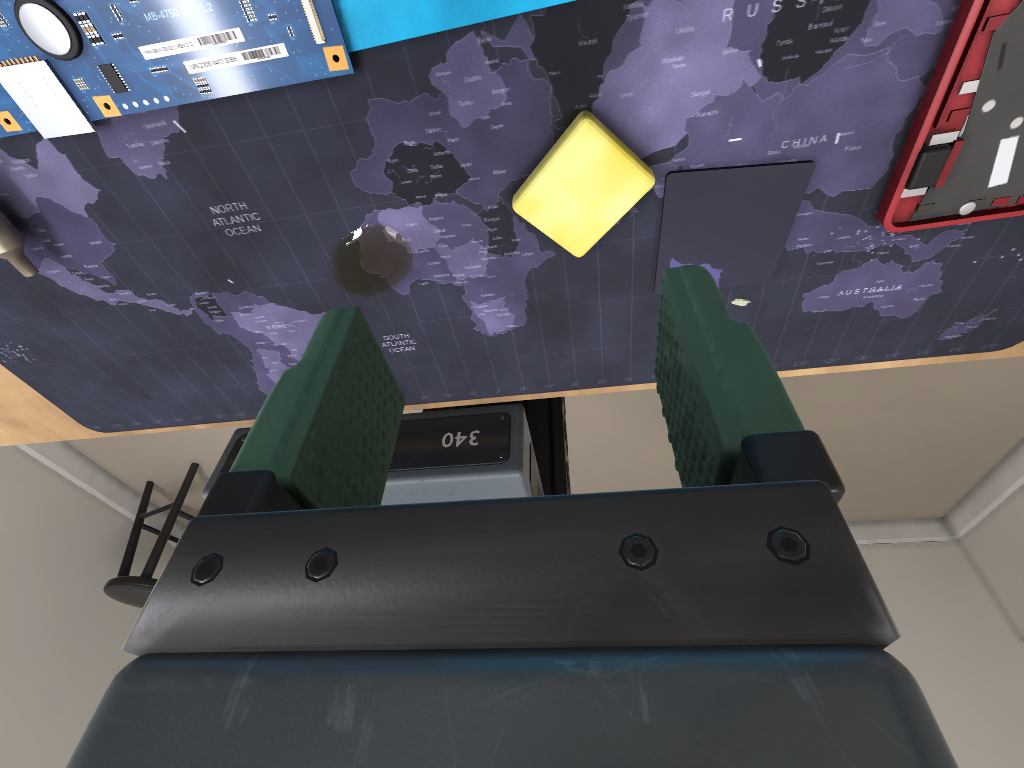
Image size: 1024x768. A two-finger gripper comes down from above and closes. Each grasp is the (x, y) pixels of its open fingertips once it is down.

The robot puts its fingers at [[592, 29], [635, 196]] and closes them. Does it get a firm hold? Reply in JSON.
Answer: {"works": false, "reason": "slips"}

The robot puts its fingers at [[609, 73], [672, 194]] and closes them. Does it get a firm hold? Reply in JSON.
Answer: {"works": false, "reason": "slips"}

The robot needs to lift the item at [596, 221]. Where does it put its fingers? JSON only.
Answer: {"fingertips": [[528, 141], [626, 224]]}

